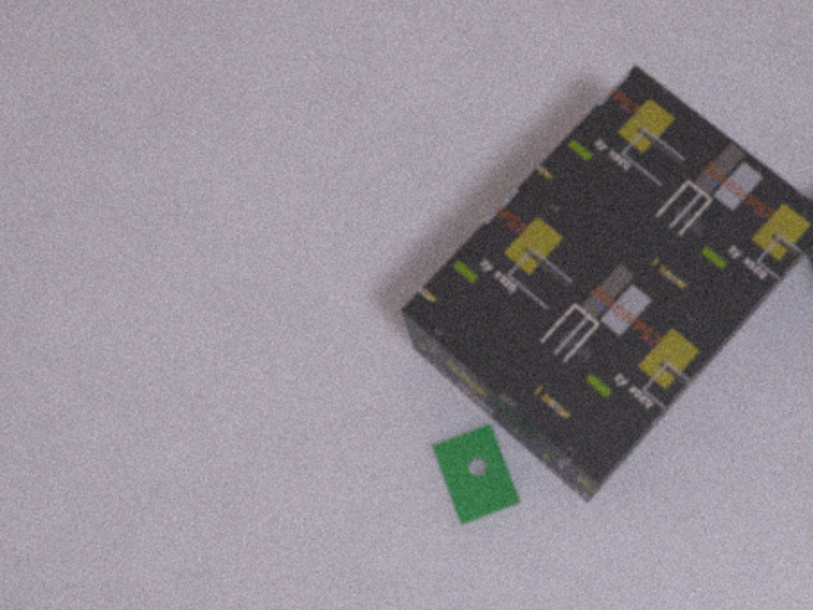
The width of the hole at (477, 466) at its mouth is 1.4 cm.
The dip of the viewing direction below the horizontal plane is 72°.
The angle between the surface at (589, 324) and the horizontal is 0°.
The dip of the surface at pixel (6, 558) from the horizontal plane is 0°.
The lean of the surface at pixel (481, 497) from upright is 90°.
